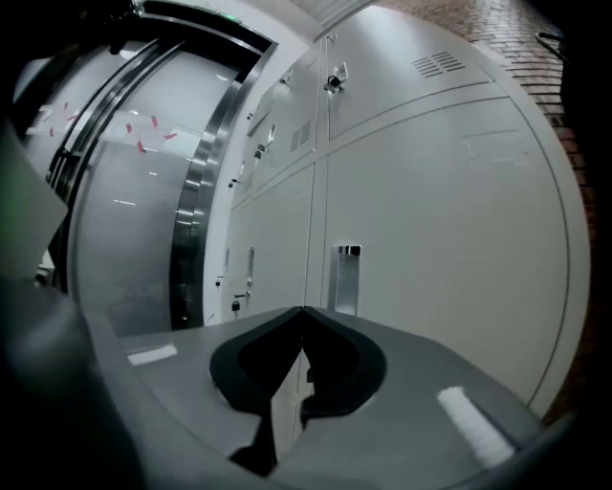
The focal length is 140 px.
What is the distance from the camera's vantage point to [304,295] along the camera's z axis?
0.216 meters

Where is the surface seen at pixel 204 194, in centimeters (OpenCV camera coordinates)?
(-50.9, -23.6, 61.0)

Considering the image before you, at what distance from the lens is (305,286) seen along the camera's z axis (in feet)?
0.715

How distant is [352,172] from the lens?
6.99 inches

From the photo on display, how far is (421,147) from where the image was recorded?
113 millimetres

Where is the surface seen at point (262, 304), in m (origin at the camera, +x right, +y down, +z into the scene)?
(-0.102, 0.143, 0.309)

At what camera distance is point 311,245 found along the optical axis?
0.717 ft

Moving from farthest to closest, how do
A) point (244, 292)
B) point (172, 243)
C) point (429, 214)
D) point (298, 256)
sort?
point (172, 243) → point (244, 292) → point (298, 256) → point (429, 214)

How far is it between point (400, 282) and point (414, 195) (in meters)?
0.087

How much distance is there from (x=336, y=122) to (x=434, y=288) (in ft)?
0.921

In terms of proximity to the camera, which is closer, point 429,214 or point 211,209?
point 429,214

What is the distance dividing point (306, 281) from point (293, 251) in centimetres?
6.0

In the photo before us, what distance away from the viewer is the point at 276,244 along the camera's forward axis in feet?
0.961

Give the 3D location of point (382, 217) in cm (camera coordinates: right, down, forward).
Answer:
(8.2, -2.6, 14.3)

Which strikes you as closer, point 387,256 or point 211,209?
point 387,256

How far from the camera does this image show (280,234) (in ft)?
0.943

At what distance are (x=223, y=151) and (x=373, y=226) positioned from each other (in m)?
0.875

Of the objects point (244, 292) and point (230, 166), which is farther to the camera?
point (230, 166)

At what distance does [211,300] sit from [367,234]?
28.72 inches

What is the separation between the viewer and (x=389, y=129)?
139 mm

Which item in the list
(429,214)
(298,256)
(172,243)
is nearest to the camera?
(429,214)

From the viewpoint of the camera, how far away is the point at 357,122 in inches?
6.96

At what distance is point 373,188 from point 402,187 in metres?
0.033
